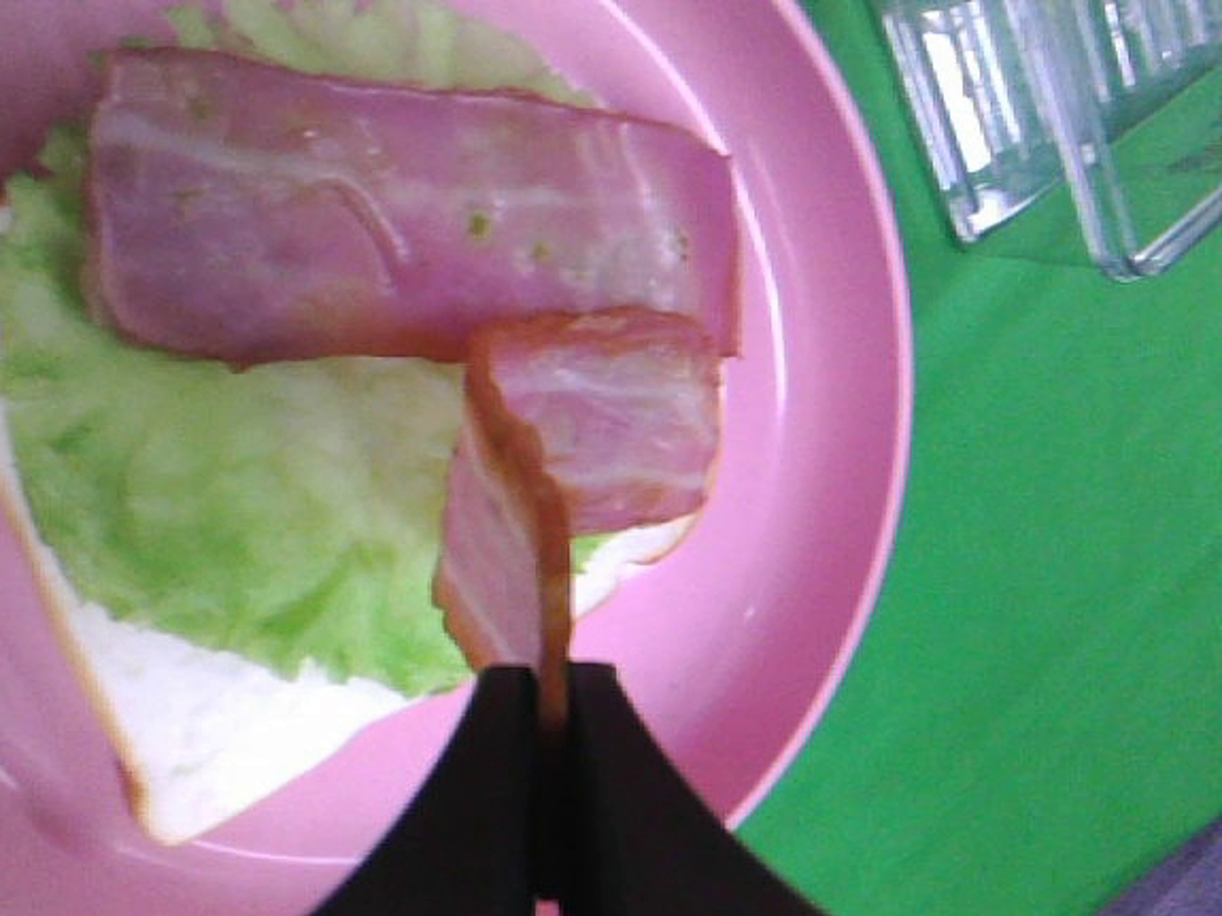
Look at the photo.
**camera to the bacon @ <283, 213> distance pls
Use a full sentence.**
The bacon @ <283, 213> is at a depth of 6 in.

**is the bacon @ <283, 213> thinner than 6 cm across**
yes

